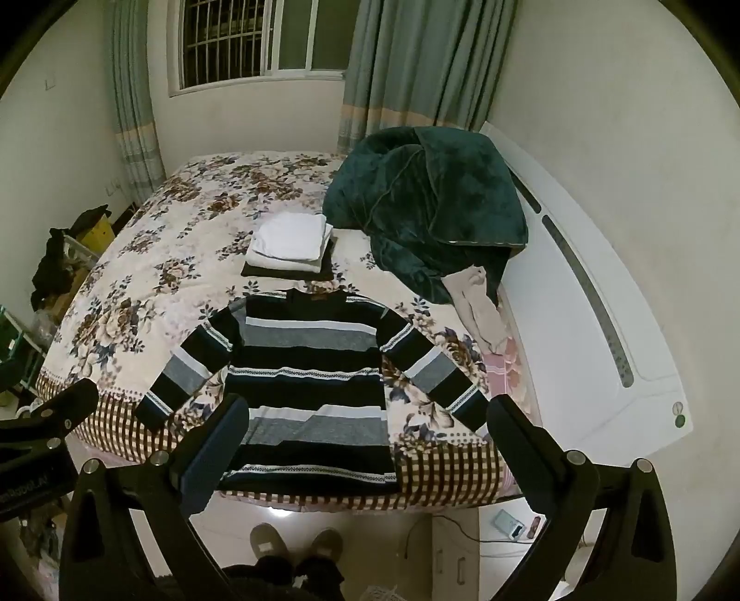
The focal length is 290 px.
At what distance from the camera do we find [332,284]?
0.921 metres

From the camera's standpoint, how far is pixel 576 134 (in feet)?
2.152

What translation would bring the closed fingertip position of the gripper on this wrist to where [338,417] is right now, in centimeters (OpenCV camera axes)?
(-7.3, 21.3, 51.8)

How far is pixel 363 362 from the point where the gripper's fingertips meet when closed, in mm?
634

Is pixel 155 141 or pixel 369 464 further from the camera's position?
pixel 155 141

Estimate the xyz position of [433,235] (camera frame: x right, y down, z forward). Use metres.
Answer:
(0.234, -0.282, 0.984)

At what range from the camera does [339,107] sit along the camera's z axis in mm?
1452

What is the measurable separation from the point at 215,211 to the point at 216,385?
0.823 metres

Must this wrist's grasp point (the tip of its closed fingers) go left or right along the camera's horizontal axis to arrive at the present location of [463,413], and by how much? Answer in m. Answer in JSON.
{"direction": "right", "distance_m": 0.252}

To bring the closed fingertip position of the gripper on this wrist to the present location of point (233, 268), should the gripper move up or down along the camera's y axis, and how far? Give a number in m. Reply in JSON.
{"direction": "up", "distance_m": 0.192}

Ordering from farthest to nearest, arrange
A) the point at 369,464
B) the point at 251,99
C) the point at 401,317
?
1. the point at 251,99
2. the point at 401,317
3. the point at 369,464

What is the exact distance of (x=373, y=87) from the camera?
126.2 centimetres

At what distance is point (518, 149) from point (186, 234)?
1524 mm

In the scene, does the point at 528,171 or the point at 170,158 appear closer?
the point at 528,171

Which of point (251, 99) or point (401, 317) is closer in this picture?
point (401, 317)

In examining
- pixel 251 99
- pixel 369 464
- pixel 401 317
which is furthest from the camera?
pixel 251 99

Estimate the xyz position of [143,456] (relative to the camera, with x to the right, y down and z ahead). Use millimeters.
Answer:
(-579, 367, 488)

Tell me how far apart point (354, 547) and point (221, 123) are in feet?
8.098

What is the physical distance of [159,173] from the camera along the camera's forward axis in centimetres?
159.5

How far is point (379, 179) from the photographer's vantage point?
104.1 cm

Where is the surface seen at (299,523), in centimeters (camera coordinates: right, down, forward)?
(-25.1, 76.5, 80.5)

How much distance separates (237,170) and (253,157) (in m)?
0.189

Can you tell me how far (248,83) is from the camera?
4.129 ft

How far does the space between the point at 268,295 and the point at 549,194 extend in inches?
41.75

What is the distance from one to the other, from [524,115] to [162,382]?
1769 millimetres

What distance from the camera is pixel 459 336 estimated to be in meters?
0.868

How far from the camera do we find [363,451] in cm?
60.7
